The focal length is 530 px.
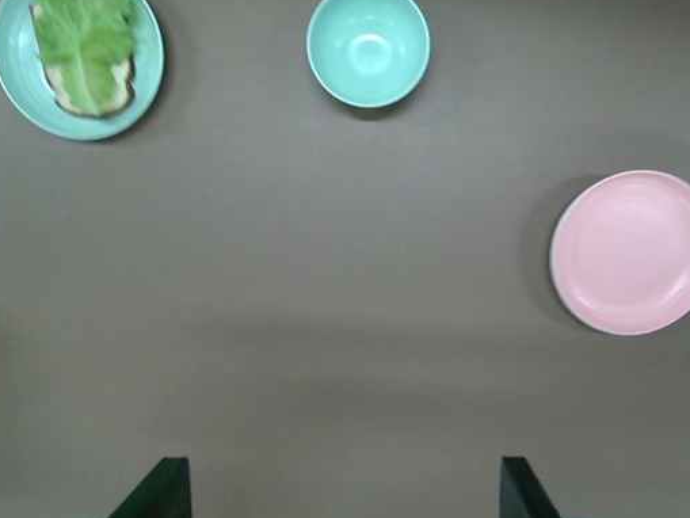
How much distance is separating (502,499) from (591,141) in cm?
58.0

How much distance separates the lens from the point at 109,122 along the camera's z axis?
65.2cm

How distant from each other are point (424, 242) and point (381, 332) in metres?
0.127

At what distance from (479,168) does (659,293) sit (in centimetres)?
27.2

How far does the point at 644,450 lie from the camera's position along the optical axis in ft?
2.134

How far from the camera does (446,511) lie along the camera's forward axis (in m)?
0.681

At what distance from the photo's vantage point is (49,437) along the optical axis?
28.14 inches

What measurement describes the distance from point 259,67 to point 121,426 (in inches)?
19.46

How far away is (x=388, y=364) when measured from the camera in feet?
2.187

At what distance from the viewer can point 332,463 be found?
686 millimetres

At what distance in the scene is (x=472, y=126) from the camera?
62.8cm

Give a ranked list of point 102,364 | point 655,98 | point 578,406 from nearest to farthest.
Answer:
point 655,98 → point 578,406 → point 102,364

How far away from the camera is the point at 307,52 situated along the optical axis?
2.090 feet

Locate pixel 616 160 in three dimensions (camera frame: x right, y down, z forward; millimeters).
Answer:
(330, -120, 618)

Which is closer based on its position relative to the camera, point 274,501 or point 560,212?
point 560,212

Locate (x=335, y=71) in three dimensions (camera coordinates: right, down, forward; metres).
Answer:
(-0.010, -0.218, 0.615)

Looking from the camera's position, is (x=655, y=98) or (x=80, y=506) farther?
(x=80, y=506)

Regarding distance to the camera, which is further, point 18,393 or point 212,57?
point 18,393

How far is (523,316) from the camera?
2.120 feet

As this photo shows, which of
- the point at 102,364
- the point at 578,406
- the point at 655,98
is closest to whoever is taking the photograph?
the point at 655,98

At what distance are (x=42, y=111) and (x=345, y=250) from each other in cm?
40.1

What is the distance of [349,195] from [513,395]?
12.93 inches

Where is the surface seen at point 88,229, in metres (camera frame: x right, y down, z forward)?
(-0.321, -0.036, 0.680)
